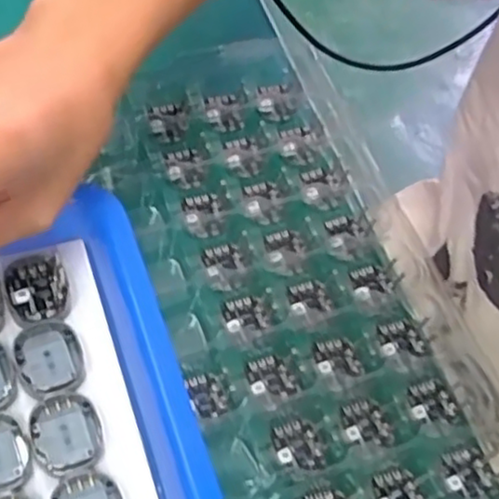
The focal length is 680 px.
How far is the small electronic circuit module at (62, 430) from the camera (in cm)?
24.6
